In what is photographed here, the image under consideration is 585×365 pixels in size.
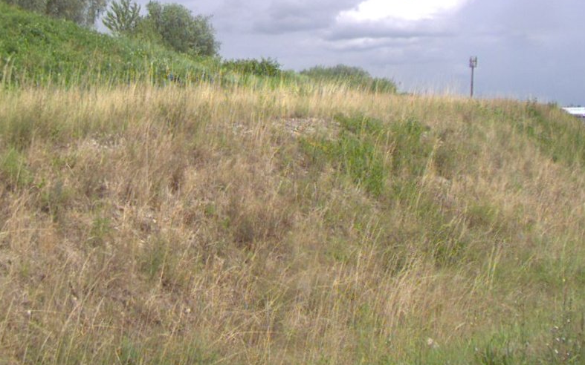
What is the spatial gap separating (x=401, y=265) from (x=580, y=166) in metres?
12.5

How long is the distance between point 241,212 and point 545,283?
419cm

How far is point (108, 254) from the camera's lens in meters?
6.73

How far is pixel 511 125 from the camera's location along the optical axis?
2103 cm

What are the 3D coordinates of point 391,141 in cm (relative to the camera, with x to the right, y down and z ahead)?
(161, -67, 1297)

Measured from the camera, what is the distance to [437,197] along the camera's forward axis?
12081 millimetres

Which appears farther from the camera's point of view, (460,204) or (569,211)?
(569,211)

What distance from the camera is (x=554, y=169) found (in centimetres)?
1847

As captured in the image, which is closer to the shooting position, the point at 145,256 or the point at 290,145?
the point at 145,256

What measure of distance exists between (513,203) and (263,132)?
5.16 metres

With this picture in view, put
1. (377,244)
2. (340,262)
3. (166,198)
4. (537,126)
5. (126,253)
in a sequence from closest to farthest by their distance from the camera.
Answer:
1. (126,253)
2. (166,198)
3. (340,262)
4. (377,244)
5. (537,126)

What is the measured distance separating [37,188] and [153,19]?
6364 centimetres

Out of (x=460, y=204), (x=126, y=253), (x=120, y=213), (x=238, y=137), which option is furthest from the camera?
(x=460, y=204)

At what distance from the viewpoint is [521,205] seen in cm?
1385

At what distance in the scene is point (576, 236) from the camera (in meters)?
14.0

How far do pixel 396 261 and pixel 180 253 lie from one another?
10.4ft

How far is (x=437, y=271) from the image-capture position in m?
9.62

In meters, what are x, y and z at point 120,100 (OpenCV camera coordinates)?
(-2.42, -1.12, 10.20)

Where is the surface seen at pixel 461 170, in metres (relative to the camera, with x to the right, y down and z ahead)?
(2.94, -0.22, 14.04)

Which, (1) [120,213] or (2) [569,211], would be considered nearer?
(1) [120,213]

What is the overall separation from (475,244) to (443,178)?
8.03 feet

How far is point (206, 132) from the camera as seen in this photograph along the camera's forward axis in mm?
10024

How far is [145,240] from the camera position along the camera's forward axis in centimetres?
727
